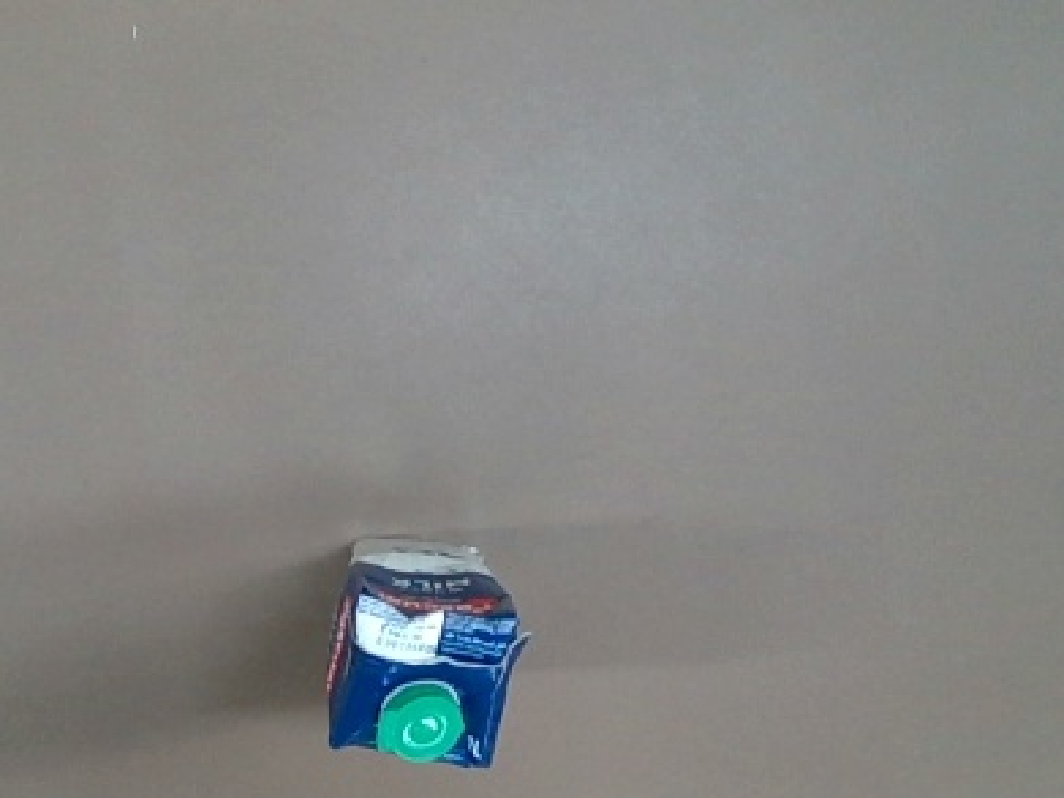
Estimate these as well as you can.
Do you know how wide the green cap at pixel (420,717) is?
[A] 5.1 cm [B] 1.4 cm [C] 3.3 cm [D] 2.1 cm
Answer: [C] 3.3 cm
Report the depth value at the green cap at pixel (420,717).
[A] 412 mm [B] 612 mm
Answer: [A] 412 mm
